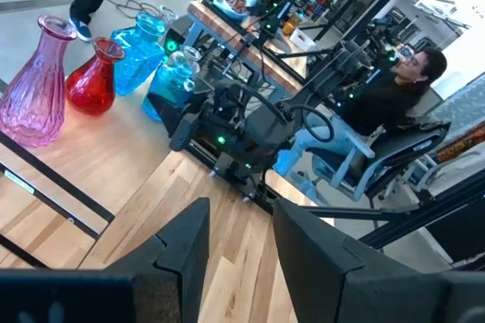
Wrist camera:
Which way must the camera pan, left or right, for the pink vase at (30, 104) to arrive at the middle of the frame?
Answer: left
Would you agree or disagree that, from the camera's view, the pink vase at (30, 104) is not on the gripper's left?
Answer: disagree
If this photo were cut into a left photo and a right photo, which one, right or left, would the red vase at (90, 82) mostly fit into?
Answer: left
